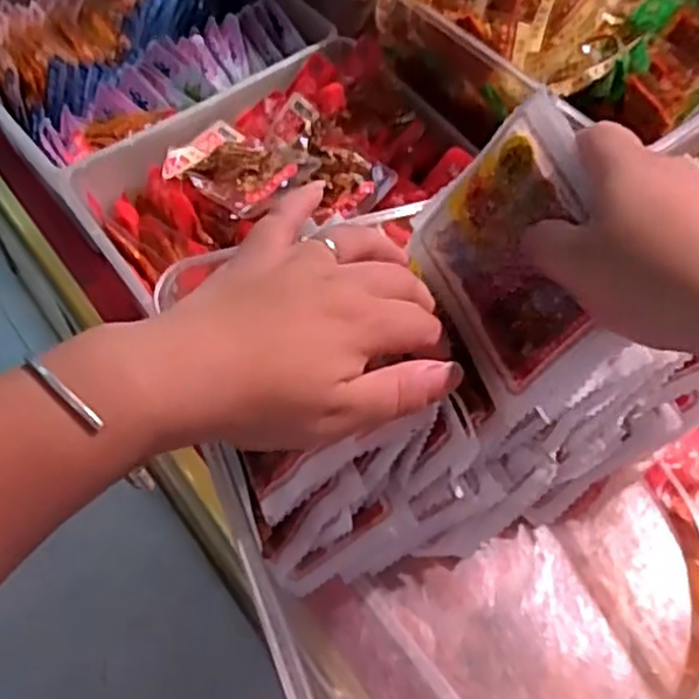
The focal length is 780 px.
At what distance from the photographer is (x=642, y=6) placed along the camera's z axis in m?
0.64

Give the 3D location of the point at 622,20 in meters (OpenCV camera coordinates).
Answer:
(0.219, -0.265, 0.652)

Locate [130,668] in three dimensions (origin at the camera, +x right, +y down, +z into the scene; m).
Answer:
(-0.340, 0.494, 1.188)

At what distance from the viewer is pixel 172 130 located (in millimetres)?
643

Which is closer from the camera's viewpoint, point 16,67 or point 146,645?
point 16,67

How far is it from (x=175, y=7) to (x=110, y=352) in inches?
24.22

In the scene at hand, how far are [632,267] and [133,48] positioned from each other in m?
0.63

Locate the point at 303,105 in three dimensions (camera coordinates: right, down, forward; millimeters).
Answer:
(-38, -197, 636)

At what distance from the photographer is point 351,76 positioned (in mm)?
680

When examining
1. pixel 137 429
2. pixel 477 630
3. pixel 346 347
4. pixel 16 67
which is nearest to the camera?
pixel 137 429

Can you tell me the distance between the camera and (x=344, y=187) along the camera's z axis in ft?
2.03

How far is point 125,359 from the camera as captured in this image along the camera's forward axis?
25.6 centimetres

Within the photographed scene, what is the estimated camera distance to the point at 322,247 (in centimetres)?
31.2

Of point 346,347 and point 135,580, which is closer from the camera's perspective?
point 346,347

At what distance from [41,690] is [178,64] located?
92.7 centimetres

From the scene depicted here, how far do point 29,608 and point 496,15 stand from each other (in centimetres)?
102.2

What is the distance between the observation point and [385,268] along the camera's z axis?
311 millimetres

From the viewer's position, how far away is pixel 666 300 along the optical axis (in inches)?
10.02

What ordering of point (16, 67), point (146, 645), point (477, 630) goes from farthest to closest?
point (146, 645)
point (16, 67)
point (477, 630)

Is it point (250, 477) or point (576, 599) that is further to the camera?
point (576, 599)

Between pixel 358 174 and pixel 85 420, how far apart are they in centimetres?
41.7

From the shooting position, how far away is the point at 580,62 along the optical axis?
0.66 meters

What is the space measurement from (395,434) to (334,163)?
336 millimetres
